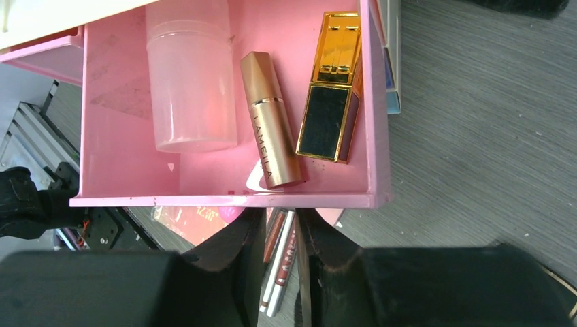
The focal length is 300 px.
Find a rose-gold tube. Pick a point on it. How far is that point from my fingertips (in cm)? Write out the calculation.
Where the fingertips would meet: at (278, 203), depth ≈ 14.9 cm
Rose-gold tube: at (275, 144), depth ≈ 15.2 cm
Ahead = object depth − fingertip depth = 15.2 − 14.9 = 0.3 cm
Right of the fingertips ≈ -0.2 cm
Down from the fingertips ≈ -3.0 cm
Total distance = √(ahead² + right² + down²) = √(0.3² + (-0.2)² + (-3.0)²) = 3.0 cm
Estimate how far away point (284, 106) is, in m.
0.162
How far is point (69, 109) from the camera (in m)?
0.546
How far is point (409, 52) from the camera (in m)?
0.308
